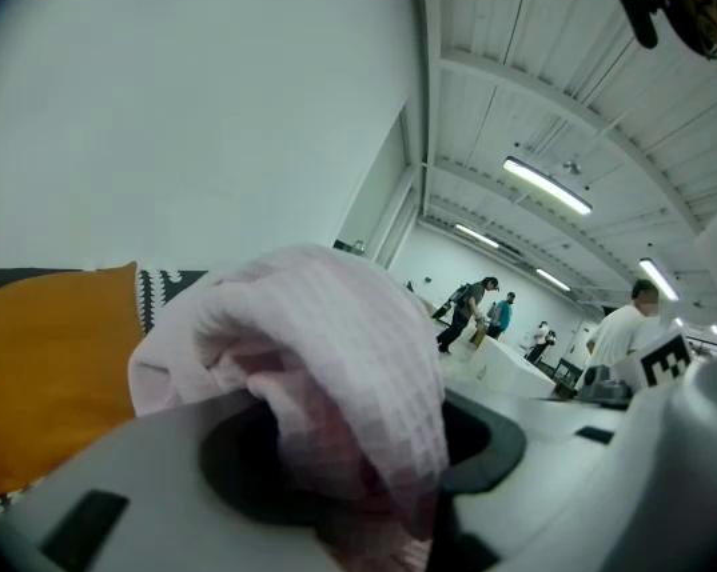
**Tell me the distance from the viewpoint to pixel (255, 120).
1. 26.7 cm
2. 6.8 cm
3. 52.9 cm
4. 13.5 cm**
3

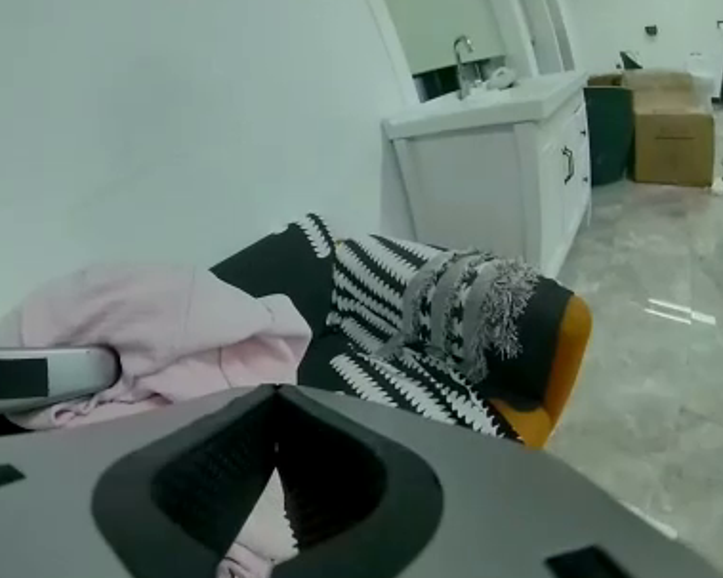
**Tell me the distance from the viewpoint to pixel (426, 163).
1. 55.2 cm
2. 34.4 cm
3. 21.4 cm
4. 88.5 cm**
4

